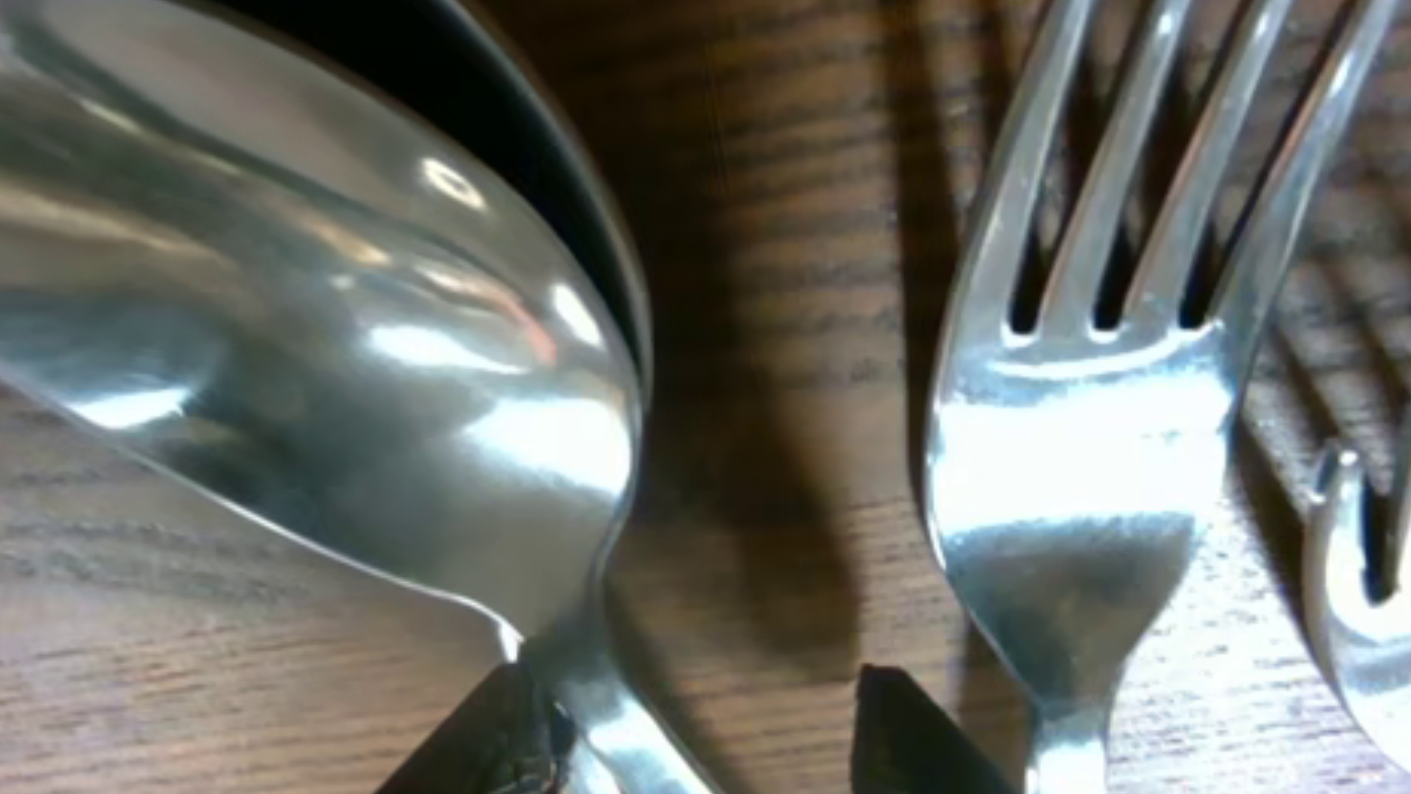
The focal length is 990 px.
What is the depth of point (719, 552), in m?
0.097
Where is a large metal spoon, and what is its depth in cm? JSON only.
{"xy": [226, 260], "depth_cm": 7.6}
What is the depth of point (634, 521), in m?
0.096
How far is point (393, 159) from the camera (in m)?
0.072
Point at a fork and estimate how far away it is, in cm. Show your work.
Location: (1084, 409)
Endpoints: (959, 272), (1245, 376)
Span in the image = sqrt((1245 - 959)^2 + (376 - 272)^2) = 304 px
Physical span ≈ 2.6 cm
Distance = focal length * physical span / span in the image = 990 * 2.6 / 304 = 8.5 cm
